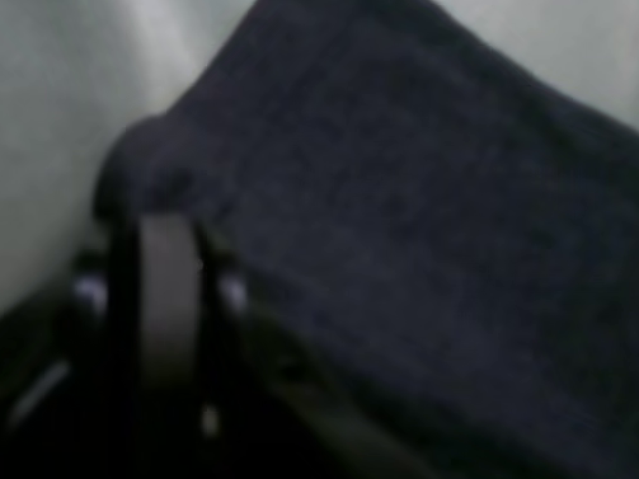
The t-shirt at pixel (521, 263) is how far from the camera? (in inches) Use a full sentence. Answer: The scene depth at the t-shirt at pixel (521, 263) is 7.7 in.
From this vantage point, how far off is the surface at (146, 61)? (in inches) Use a full sentence. Answer: Measured from the camera, the surface at (146, 61) is 7.6 in away.
Please identify which of the surface at (482, 56) and the surface at (409, 376) is nearest the camera. Use a full sentence. Answer: Between the surface at (482, 56) and the surface at (409, 376), the one more in the foreground is the surface at (409, 376).
How far does the camera sit from the surface at (504, 88)? (in inches) Use a full sentence. Answer: The distance from the camera to the surface at (504, 88) is 8.5 in.
Which has the lower depth value, the surface at (578, 56) or the surface at (263, 80)? Use a full sentence. Answer: Of the two, the surface at (578, 56) and the surface at (263, 80), the one nearest the camera is the surface at (263, 80).
